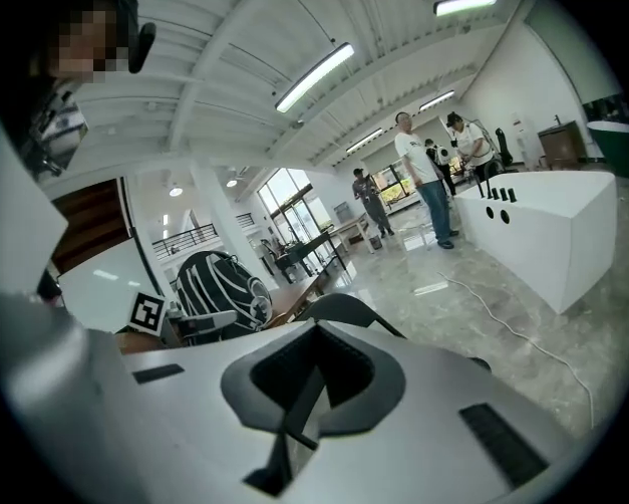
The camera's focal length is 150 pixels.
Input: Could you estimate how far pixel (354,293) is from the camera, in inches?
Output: 77.1 in
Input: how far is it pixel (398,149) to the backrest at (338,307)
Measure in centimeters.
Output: 211.9 cm
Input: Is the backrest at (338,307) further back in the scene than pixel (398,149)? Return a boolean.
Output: False
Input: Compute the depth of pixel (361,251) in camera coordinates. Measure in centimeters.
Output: 351.3 cm
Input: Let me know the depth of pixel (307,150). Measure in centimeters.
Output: 357.8 cm
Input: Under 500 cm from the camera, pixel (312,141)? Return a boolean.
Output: True
